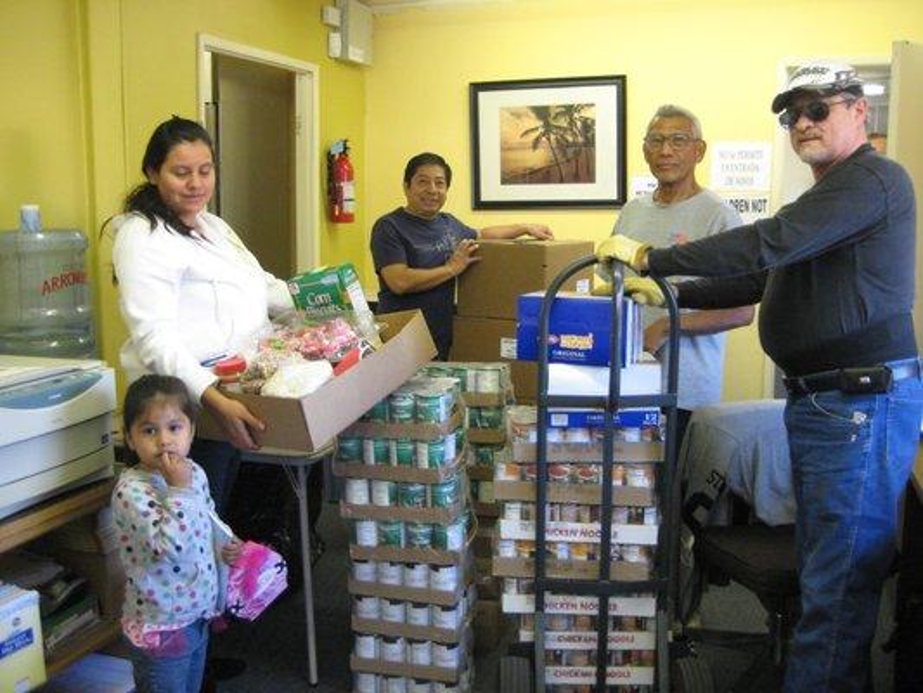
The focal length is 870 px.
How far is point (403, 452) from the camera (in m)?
2.312
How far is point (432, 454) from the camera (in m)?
2.297
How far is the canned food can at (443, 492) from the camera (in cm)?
232.2
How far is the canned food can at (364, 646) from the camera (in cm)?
242.6
